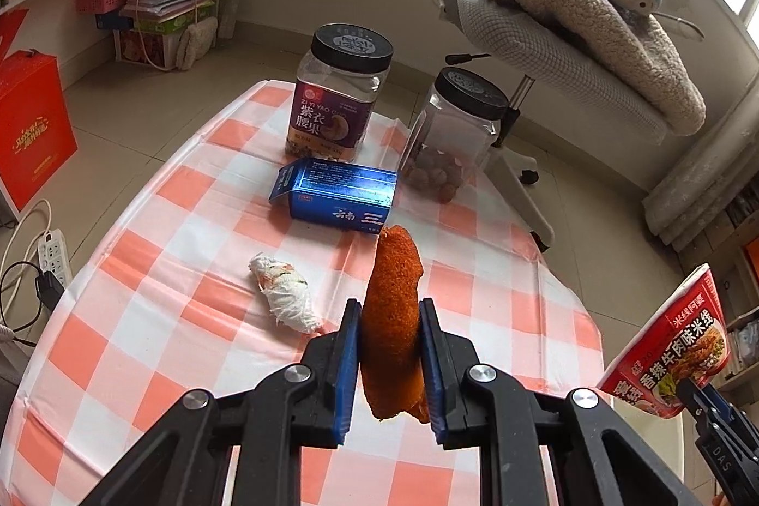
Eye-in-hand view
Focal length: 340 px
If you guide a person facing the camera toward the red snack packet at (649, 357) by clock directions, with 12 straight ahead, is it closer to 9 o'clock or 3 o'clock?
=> 9 o'clock
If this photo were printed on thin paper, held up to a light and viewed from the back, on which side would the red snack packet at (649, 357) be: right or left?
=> left
